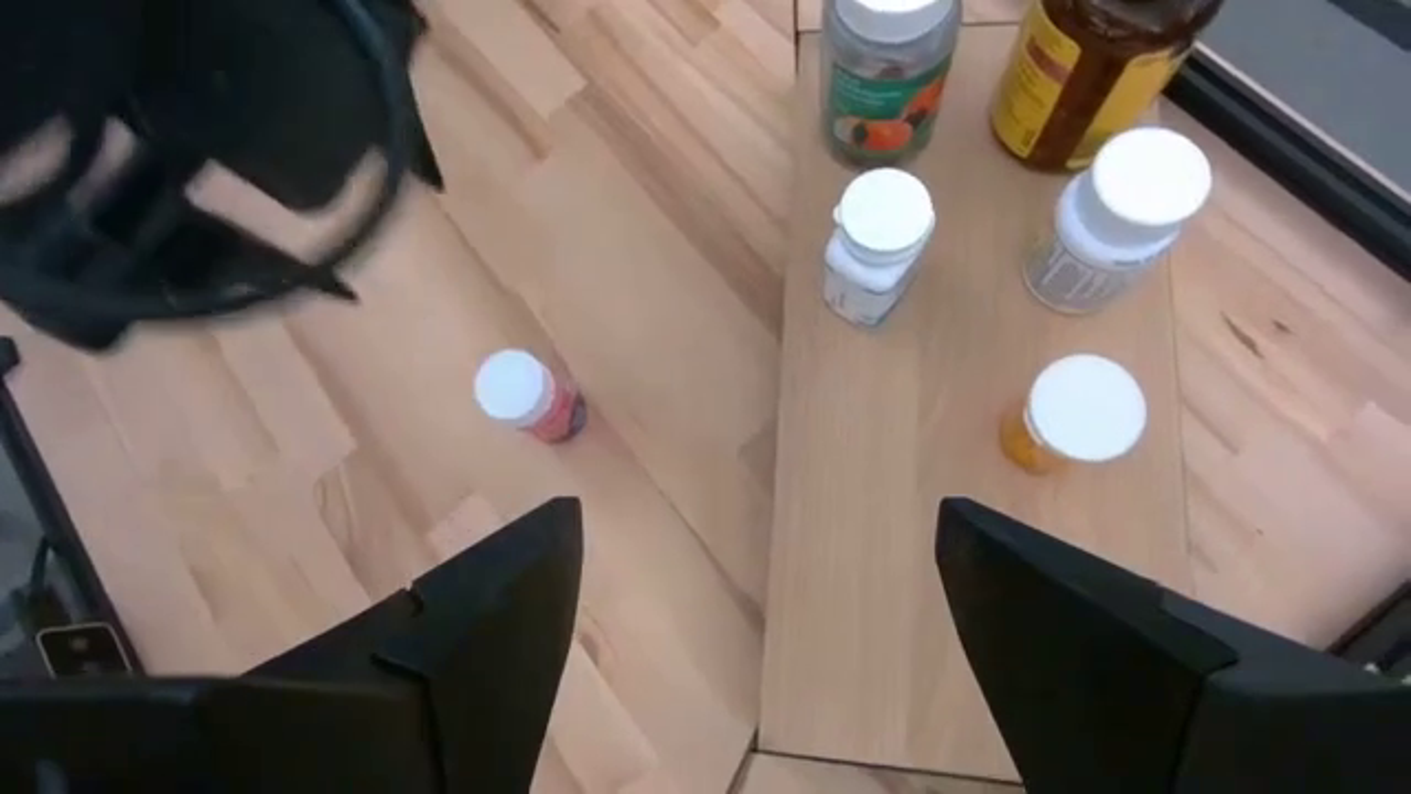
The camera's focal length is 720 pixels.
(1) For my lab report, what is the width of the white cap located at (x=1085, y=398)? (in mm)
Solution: 45 millimetres
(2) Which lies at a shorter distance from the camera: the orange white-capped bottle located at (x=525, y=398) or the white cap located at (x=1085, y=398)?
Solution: The white cap
